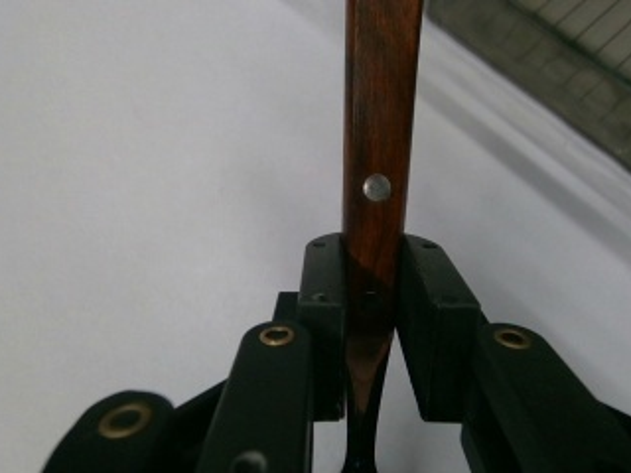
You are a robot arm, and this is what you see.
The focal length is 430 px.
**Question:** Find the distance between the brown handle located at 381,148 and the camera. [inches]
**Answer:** 3.1 in

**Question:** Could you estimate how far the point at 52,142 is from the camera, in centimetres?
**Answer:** 19.0 cm

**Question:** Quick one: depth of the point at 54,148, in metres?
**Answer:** 0.189 m

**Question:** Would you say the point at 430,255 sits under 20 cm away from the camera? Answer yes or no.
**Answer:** yes

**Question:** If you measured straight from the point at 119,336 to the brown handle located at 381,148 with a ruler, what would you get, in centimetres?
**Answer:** 12.7 cm

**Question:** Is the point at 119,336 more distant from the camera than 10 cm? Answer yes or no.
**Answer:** yes

